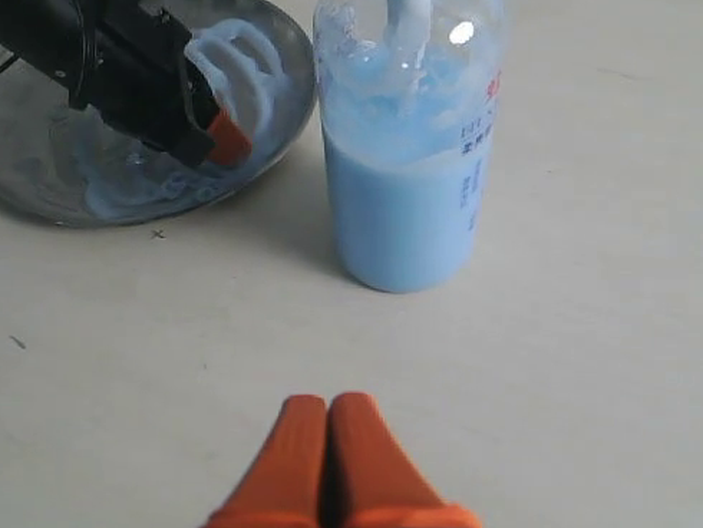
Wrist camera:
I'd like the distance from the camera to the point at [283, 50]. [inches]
That's 21.4 in.
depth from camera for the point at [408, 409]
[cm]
About 38.3 cm from the camera.
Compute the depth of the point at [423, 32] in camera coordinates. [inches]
Depth: 11.4 in.
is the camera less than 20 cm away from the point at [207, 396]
nope
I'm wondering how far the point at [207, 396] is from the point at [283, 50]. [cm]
Roughly 28.5 cm.
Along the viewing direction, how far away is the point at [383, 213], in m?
Close to 0.359 m.
